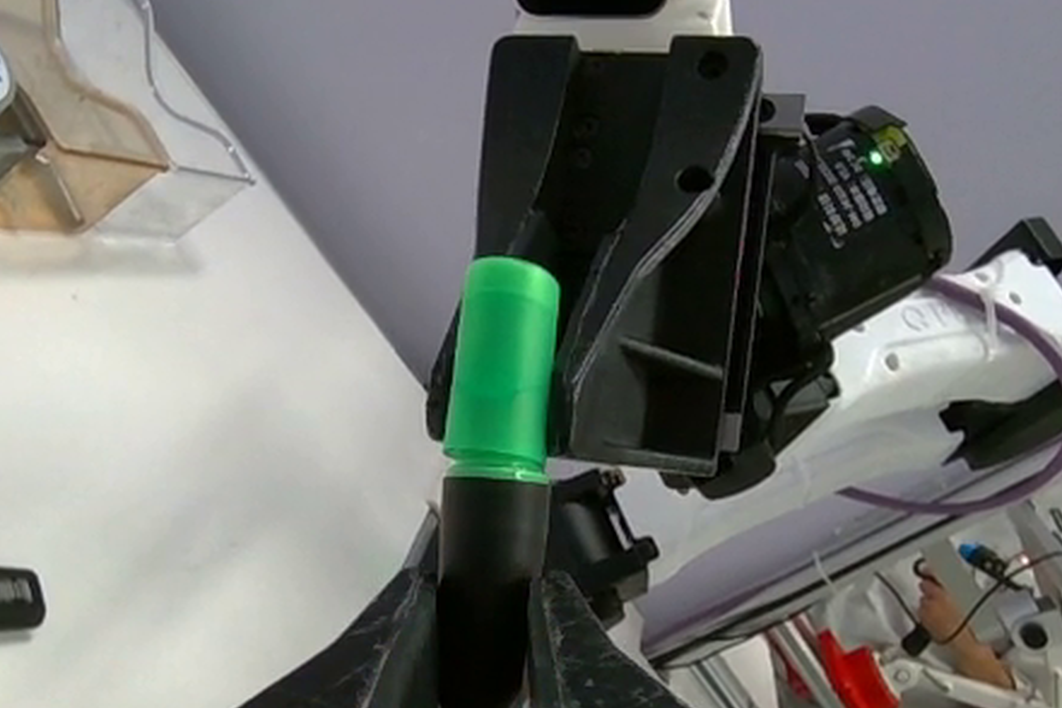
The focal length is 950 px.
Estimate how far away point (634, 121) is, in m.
0.226
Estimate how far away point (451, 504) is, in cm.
14.5
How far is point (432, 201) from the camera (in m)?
0.770
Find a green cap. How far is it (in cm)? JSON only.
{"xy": [509, 311], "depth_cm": 14.7}
